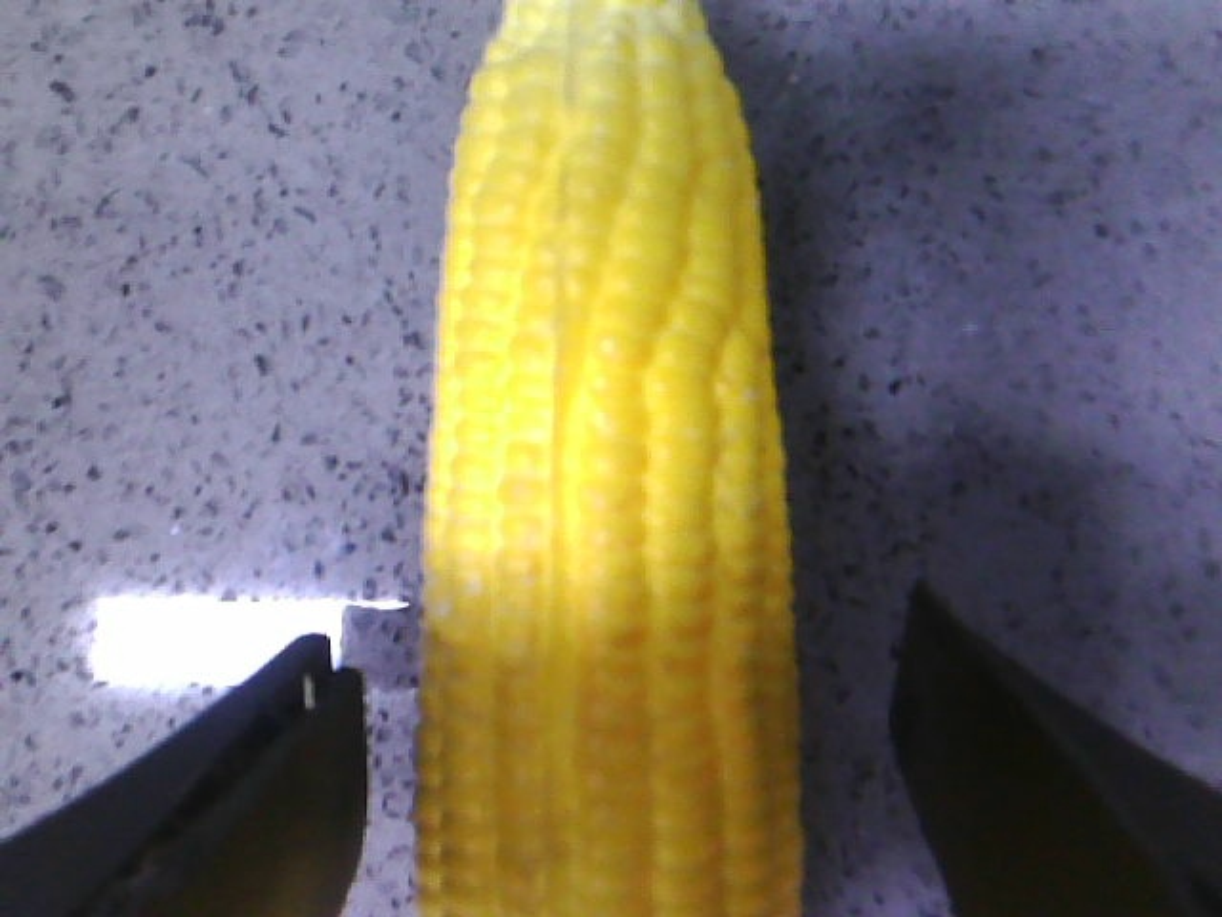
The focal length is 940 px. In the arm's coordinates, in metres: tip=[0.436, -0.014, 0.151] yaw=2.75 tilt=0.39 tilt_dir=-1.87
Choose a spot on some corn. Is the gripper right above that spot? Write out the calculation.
Corn: pixel (608, 746)
Where the gripper would land: (629, 694)
Error right in the picture ~ -0.002 m
Error up in the picture ~ -0.002 m
Picture right, in the arm's axes = (cos(yaw), sin(yaw)) = (cos(2.75), sin(2.75)) = (-0.924, 0.382)
Picture up, in the arm's axes = (-sin(yaw), cos(yaw)) = (-0.382, -0.924)
Move = error right * picture right + error up * picture up = -0.002 * (-0.924, 0.382) + (-0.002) * (-0.382, -0.924) = (0.003, 0.001) m
New position = tip + move = (0.436, -0.014) + (0.003, 0.001) = (0.439, -0.013) m
Length of the move = sqrt(0.003**2 + 0.001**2) = 0.003 m
Lined up (within 0.02 m)? 0.003 < 0.02, so yes
